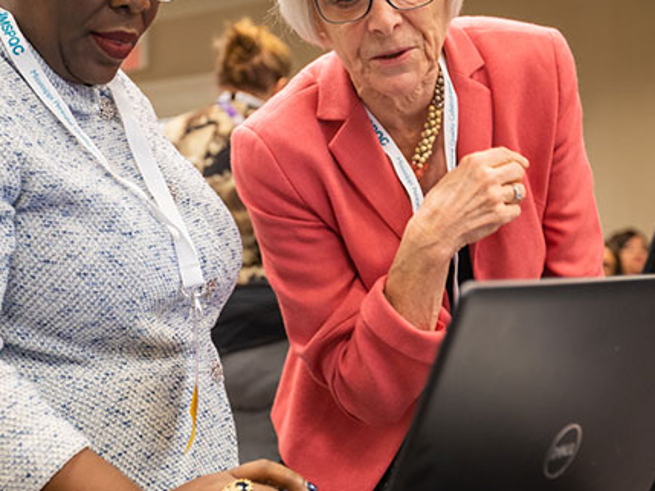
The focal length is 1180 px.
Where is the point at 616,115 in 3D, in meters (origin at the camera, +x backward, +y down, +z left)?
(-6.71, -0.74, -1.64)

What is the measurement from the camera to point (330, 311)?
4.05ft

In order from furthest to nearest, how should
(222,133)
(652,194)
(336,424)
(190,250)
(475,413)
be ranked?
1. (652,194)
2. (222,133)
3. (336,424)
4. (190,250)
5. (475,413)

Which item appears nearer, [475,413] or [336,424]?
[475,413]

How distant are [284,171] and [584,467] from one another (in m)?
0.58

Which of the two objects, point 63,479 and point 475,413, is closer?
point 475,413

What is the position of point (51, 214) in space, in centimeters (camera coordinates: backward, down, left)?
(-92, -2, 22)

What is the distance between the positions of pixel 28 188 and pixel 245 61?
233 centimetres

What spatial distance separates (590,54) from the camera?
6752 mm

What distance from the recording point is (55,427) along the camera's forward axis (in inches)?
32.5

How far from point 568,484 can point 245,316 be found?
1.63 m

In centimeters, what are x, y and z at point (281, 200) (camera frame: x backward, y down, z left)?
(-126, -5, 5)

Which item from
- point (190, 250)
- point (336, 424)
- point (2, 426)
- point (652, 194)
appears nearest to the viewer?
point (2, 426)

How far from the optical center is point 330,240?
49.6 inches

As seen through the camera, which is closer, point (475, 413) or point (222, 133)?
point (475, 413)

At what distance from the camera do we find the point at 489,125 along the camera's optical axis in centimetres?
131

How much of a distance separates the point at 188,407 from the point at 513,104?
1.77 feet

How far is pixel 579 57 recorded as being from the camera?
266 inches

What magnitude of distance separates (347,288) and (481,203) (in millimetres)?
209

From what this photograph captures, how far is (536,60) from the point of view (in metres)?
1.34

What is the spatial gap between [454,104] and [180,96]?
7514mm

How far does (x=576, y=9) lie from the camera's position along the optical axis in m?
6.78

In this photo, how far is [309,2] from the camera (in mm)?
1268
